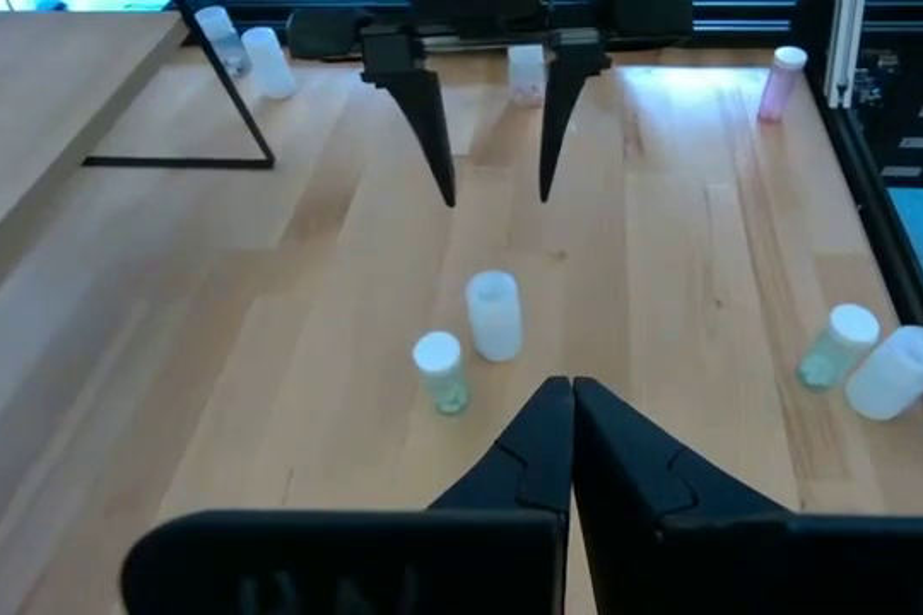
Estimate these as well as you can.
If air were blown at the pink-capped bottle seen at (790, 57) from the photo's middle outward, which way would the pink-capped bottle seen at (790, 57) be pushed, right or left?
Right

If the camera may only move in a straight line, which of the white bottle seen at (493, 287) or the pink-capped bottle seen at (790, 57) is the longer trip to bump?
The pink-capped bottle

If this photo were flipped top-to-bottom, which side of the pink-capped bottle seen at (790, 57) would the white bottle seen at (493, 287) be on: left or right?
Left

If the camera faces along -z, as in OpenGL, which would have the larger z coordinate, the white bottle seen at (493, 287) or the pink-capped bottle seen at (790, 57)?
The white bottle

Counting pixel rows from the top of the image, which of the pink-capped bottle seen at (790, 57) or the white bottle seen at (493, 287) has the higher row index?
The white bottle

